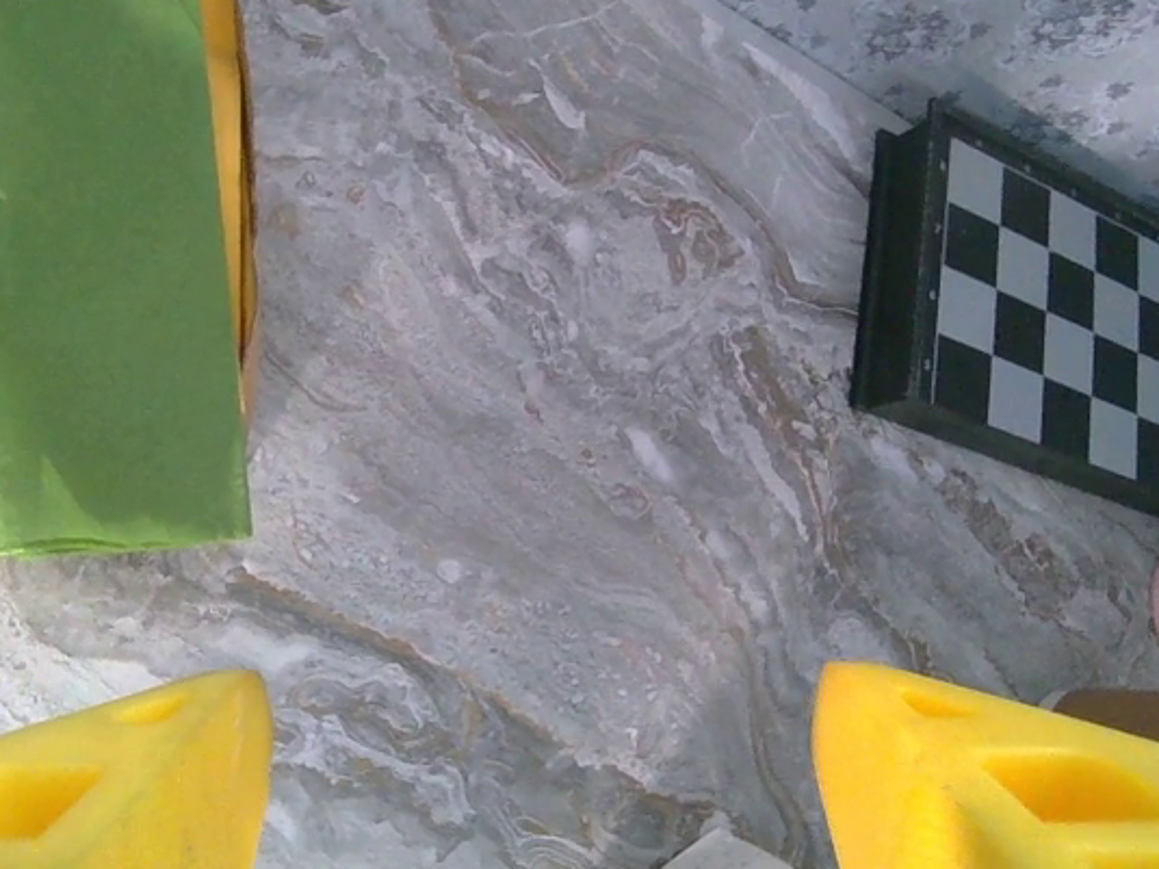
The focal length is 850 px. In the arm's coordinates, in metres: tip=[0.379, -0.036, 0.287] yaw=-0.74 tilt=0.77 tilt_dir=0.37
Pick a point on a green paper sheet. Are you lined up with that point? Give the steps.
Green paper sheet: at (20, 241)
Spot straight below the gripper: (267, 625)
Error right in the picture ≈ -0.088 m
Error up in the picture ≈ 0.117 m
Picture right, in the arm's axes = (cos(yaw), sin(yaw)) = (cos(-0.74), sin(-0.74)) = (0.738, -0.674)
Picture up, in the arm's axes = (-sin(yaw), cos(yaw)) = (0.674, 0.738)
Move = error right × picture right + error up × picture up = -0.088 × (0.738, -0.674) + 0.117 × (0.674, 0.738) = (0.014, 0.146) m
Target = tip + move = (0.379, -0.036) + (0.014, 0.146) = (0.393, 0.110) m
Distance to move = √(0.014² + 0.146²) = 0.147 m
Lined up (within 0.02 m)? 0.147 ≥ 0.02, so no
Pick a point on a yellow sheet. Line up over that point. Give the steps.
Yellow sheet: at (224, 157)
Spot straight below the gripper: (267, 625)
Error right in the picture ≈ -0.031 m
Error up in the picture ≈ 0.168 m
Picture right, in the arm's axes = (cos(yaw), sin(yaw)) = (cos(-0.74), sin(-0.74)) = (0.738, -0.674)
Picture up, in the arm's axes = (-sin(yaw), cos(yaw)) = (0.674, 0.738)
Move = error right × picture right + error up × picture up = -0.031 × (0.738, -0.674) + 0.168 × (0.674, 0.738) = (0.090, 0.145) m
Target = tip + move = (0.379, -0.036) + (0.090, 0.145) = (0.469, 0.109) m
Distance to move = √(0.090² + 0.145²) = 0.171 m
Lined up before moving (within 0.02 m)? 0.171 ≥ 0.02, so no
